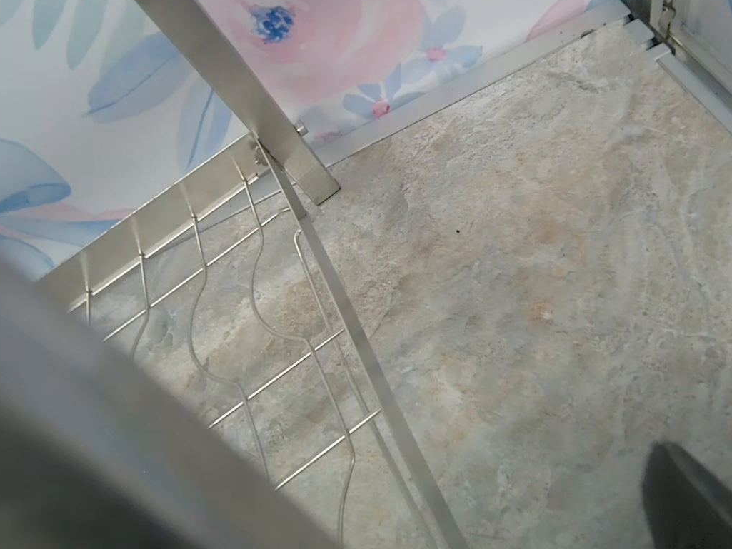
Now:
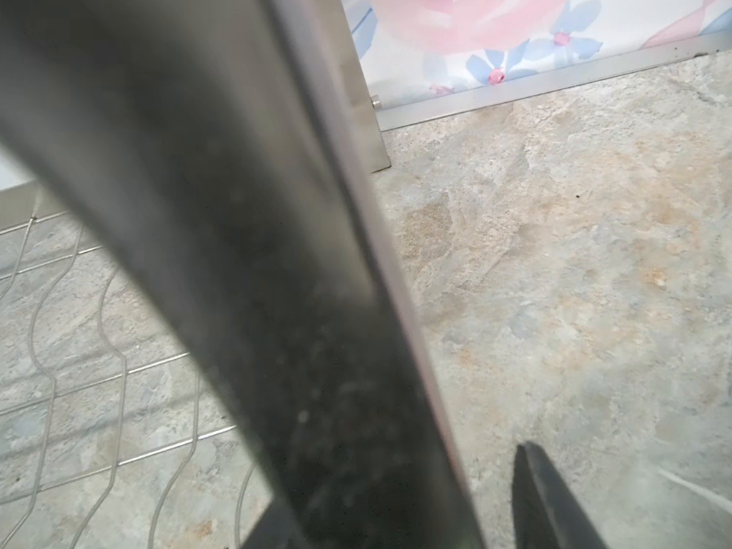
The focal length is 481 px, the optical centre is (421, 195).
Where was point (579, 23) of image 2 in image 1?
[448, 34]
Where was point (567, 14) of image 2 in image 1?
[431, 29]
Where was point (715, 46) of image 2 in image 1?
[602, 19]
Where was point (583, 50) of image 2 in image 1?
[464, 58]
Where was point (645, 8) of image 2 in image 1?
[513, 0]
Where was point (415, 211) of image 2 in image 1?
[295, 285]
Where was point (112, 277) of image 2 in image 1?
hidden
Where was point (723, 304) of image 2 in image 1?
[615, 328]
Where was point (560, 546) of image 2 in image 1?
on the gripper
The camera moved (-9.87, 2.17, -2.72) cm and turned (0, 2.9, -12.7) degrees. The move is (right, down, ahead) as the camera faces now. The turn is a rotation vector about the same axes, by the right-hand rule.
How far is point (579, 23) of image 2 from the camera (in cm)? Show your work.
Match in image 1: (448, 34)
Lens distortion: small, but non-square pixels can throw off triangulation
Depth: about 37.7 cm
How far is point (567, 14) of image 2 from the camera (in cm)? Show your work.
Match in image 1: (431, 29)
Lens distortion: small, but non-square pixels can throw off triangulation
Depth: about 36.8 cm
